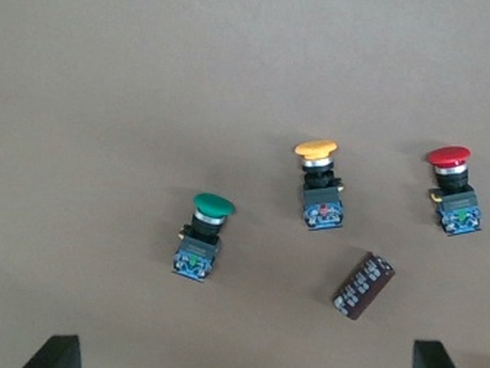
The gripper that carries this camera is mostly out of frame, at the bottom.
Measure the sideways offset of the green-capped button at (x=203, y=235) from the jaws. Report lengths in m. -> It's 0.07 m to the left.
Along the tool's pointing axis, how far past the tip is the green-capped button at (x=203, y=235), in m? -> 0.36 m ahead.
